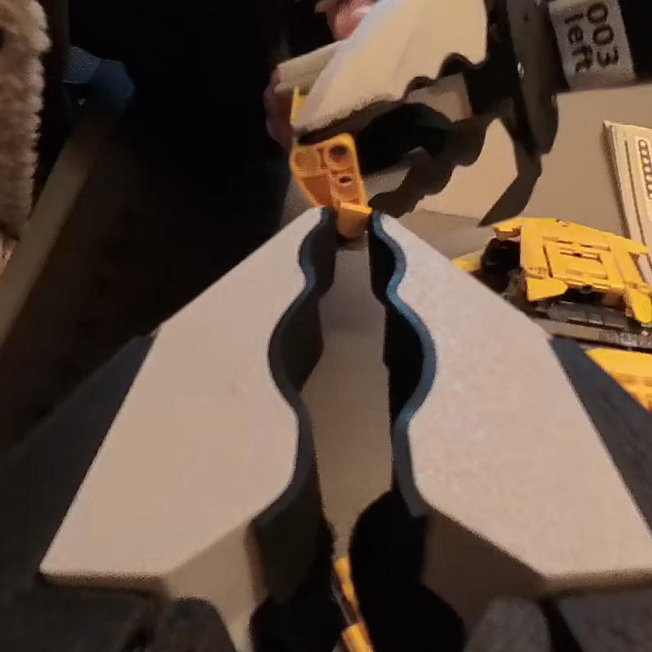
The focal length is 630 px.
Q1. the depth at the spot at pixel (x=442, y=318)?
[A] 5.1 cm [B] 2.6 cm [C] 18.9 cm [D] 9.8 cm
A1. D

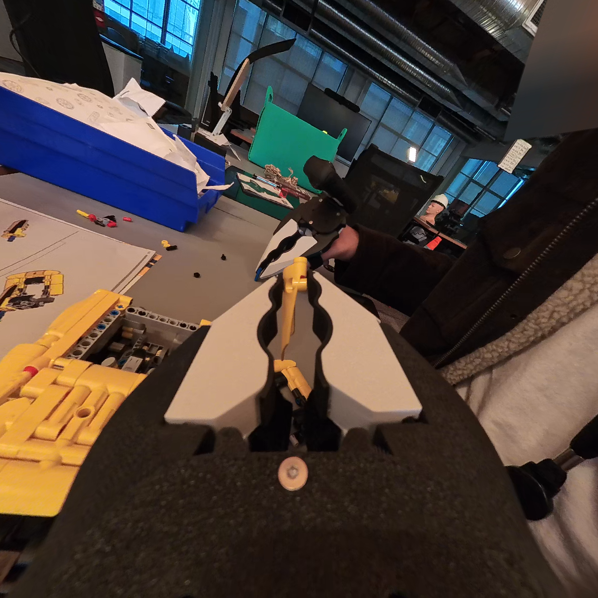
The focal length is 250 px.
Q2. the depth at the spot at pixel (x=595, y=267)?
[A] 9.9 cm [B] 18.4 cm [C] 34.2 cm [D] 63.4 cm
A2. B

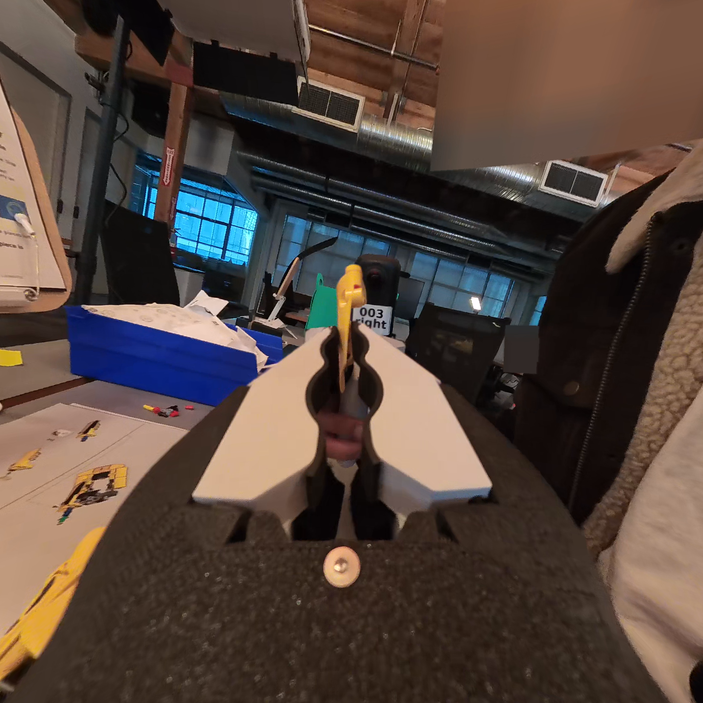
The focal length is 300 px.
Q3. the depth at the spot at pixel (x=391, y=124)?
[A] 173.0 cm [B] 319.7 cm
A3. B

